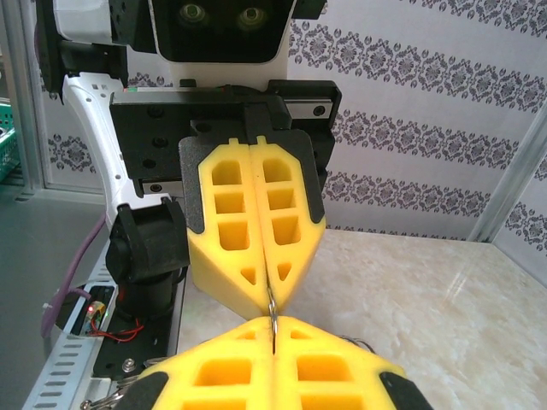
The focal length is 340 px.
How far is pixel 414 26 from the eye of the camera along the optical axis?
60.5cm

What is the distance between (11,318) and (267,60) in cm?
42.8

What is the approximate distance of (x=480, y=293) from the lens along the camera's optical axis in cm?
60.9

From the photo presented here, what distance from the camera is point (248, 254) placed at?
11.3 centimetres

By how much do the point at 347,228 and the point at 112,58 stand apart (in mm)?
593

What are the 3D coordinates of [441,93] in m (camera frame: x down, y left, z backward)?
(-0.233, -0.340, -0.675)

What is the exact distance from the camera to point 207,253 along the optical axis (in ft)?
0.36

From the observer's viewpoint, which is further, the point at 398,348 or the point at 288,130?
the point at 398,348

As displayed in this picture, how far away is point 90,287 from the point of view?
447 millimetres

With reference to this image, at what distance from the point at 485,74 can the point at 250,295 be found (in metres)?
0.77

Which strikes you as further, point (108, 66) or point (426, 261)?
point (426, 261)

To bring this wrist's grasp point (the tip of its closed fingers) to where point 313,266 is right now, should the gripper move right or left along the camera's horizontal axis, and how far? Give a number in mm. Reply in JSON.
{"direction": "right", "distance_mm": 68}

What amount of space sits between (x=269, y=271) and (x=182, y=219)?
27.5 cm

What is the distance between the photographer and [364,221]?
0.80 meters

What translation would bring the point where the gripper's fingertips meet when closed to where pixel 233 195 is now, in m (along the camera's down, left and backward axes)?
(-0.040, 0.015, -0.028)

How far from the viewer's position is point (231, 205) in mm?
123

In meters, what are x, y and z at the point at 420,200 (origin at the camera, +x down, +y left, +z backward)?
(-0.020, -0.348, -0.796)

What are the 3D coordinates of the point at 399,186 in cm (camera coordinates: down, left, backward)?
(-5.1, -28.9, -77.0)

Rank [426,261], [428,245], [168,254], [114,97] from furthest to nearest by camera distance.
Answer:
[428,245] > [426,261] > [168,254] > [114,97]

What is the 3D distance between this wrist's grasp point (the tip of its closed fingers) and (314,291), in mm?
445

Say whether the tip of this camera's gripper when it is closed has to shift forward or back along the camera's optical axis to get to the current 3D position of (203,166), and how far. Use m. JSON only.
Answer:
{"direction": "forward", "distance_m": 0.030}

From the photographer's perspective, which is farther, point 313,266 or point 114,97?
point 313,266

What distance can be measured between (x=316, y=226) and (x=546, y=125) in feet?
2.81

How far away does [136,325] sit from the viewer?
395mm

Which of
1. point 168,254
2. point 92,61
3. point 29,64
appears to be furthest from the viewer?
point 29,64

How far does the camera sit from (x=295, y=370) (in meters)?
0.07

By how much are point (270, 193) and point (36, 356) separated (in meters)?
0.37
